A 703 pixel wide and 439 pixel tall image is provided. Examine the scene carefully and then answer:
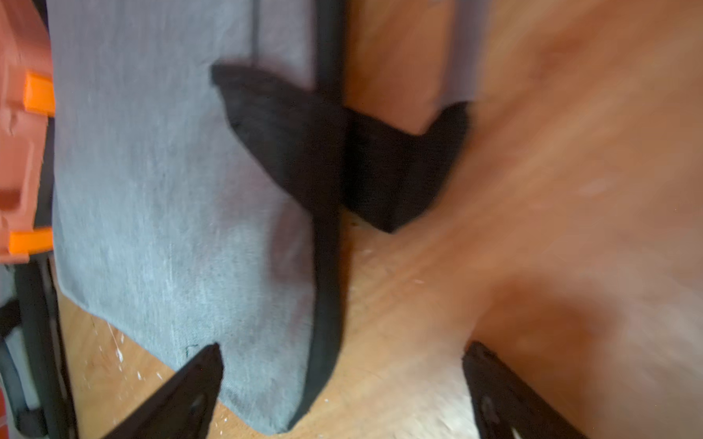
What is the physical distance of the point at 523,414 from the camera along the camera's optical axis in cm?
7.1

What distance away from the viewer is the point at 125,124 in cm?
14.2

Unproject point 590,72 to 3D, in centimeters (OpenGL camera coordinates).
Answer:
(6.8, 3.9, -7.5)

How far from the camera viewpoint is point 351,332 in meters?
0.125

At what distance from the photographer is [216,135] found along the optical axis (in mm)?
108

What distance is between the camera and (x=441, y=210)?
0.325ft

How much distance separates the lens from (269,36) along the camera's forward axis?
92 mm

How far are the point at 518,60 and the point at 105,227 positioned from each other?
242 mm

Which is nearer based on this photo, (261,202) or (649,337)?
(649,337)

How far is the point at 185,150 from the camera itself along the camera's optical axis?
11.7cm

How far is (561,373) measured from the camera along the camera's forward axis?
0.279ft

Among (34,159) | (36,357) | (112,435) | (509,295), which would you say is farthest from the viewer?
(36,357)

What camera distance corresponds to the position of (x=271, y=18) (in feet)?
0.299

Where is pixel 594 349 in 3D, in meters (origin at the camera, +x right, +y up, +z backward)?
(0.072, -0.035, -0.080)

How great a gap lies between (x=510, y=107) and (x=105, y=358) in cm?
44.6

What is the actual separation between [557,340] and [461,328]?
2.8cm

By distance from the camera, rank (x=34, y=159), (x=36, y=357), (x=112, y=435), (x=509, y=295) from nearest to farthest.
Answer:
(x=112, y=435)
(x=509, y=295)
(x=34, y=159)
(x=36, y=357)

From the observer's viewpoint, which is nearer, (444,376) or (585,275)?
(585,275)

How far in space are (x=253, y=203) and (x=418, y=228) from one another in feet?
0.225

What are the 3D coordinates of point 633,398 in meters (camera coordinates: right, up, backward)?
(0.079, -0.047, -0.077)

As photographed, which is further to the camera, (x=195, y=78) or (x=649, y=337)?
(x=195, y=78)

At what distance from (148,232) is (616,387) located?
0.663 feet

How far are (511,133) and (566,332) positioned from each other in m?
0.060
